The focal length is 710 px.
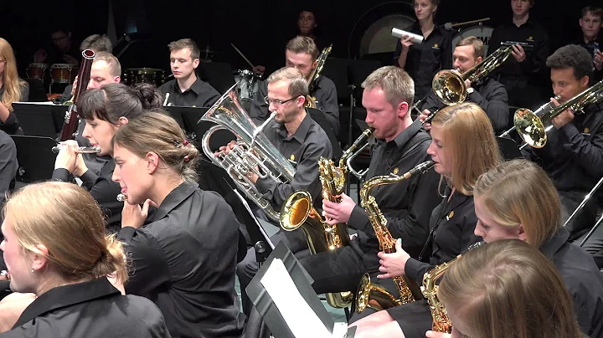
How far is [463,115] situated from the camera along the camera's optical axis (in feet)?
10.1

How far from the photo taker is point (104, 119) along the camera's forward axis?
11.6 ft

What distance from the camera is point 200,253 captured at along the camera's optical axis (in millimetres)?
2547

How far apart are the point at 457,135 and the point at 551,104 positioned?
1.88 metres

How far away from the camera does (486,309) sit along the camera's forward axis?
159cm

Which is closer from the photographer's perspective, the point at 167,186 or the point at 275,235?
the point at 167,186

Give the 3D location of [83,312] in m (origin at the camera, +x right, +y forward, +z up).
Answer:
(-0.56, 1.81, -0.37)

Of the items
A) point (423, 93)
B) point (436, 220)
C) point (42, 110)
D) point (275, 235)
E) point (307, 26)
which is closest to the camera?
point (436, 220)

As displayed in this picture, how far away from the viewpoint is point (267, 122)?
4555 millimetres

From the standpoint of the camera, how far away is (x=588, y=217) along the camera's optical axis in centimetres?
448

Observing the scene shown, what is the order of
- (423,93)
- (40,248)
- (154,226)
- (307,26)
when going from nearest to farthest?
(40,248)
(154,226)
(423,93)
(307,26)

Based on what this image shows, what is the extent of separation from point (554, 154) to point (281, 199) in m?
1.88

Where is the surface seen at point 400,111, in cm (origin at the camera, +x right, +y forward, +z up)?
(54, 387, 31)

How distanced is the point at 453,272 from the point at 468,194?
136 cm

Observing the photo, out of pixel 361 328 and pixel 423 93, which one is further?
pixel 423 93

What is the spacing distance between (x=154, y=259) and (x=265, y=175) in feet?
6.13

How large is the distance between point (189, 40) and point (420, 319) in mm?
4363

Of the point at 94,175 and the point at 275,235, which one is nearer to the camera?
the point at 94,175

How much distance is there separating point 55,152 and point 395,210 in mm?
2062

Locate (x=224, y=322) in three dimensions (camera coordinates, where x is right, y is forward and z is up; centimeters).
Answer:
(-29, 265, -58)

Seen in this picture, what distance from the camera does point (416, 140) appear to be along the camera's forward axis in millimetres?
3770

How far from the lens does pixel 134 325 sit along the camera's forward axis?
1856mm

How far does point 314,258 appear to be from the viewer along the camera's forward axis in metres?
3.84
